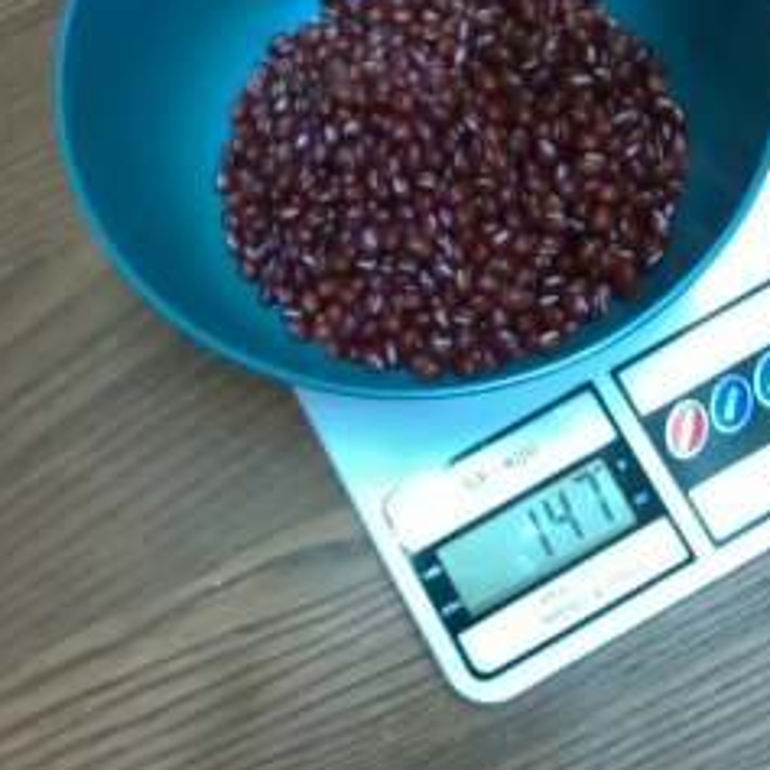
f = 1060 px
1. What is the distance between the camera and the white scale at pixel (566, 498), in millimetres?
Around 290mm.
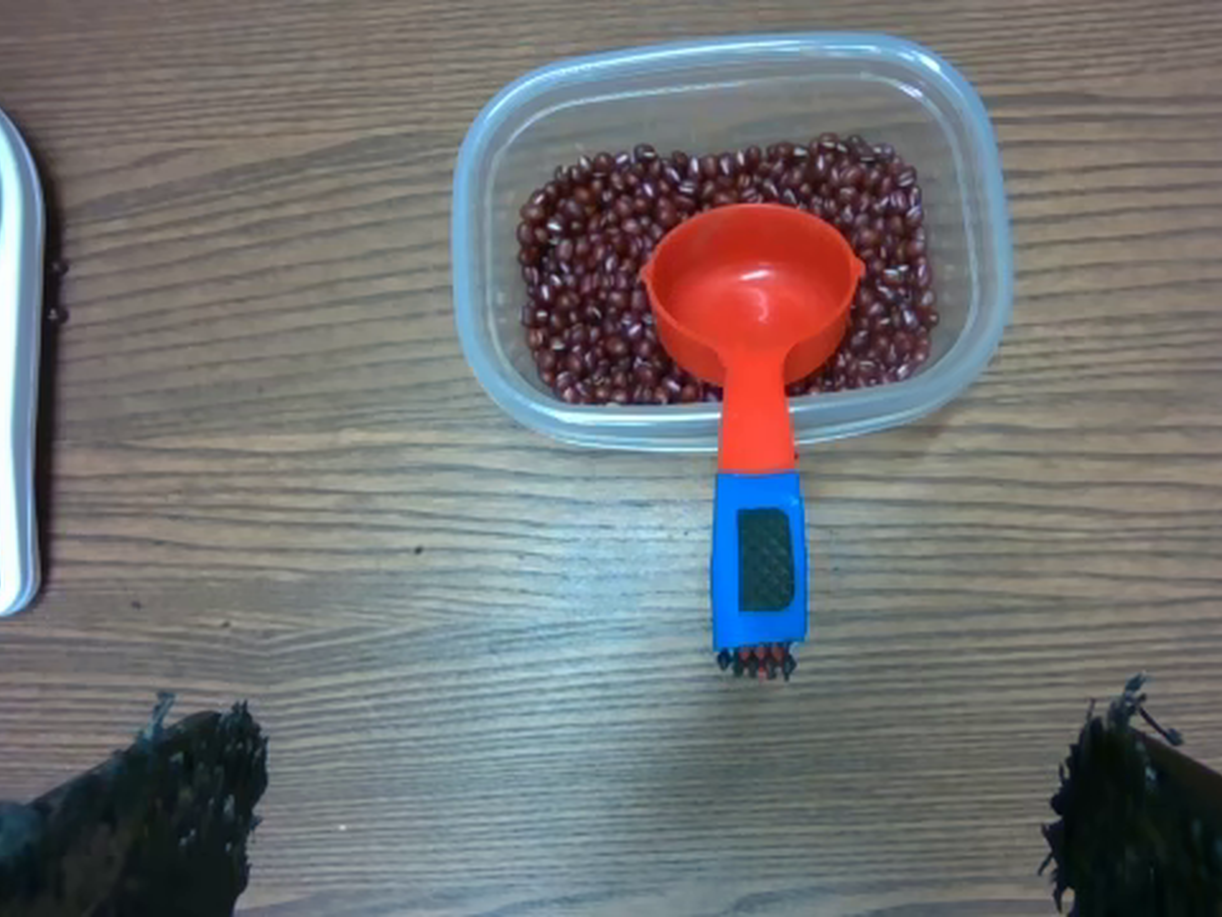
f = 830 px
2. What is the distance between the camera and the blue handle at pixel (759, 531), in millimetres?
Around 203mm.
